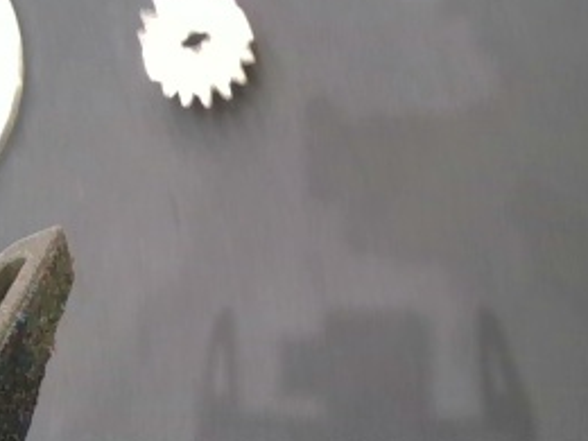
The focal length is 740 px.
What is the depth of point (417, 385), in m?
0.29
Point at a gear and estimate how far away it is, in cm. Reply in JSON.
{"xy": [197, 41], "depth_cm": 28.5}
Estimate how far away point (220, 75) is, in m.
0.28
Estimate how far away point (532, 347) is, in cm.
29.0
